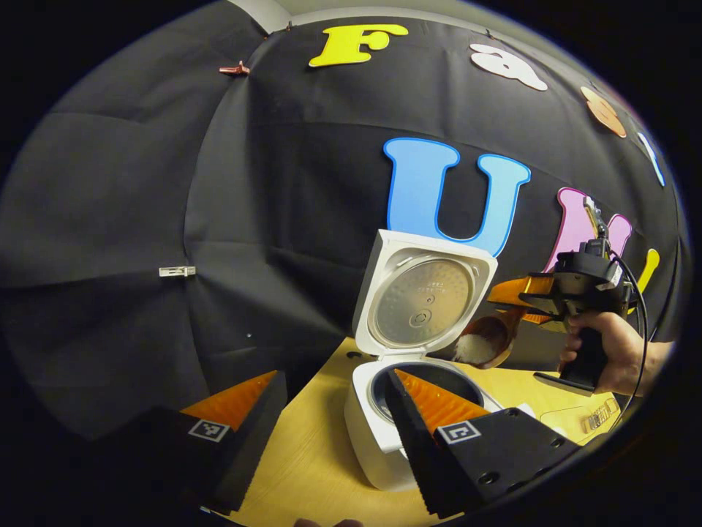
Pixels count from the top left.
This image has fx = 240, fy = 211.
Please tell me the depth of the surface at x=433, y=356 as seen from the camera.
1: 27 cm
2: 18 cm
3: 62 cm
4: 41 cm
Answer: 3
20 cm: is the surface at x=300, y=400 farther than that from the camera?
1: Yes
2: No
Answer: 1
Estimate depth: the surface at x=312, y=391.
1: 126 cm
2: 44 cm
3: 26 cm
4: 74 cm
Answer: 2
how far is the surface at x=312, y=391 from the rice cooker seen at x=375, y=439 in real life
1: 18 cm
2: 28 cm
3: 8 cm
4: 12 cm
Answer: 2
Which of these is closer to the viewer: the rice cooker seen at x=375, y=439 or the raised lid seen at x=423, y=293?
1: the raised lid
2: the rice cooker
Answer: 2
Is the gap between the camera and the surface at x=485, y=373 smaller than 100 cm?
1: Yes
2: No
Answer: 1
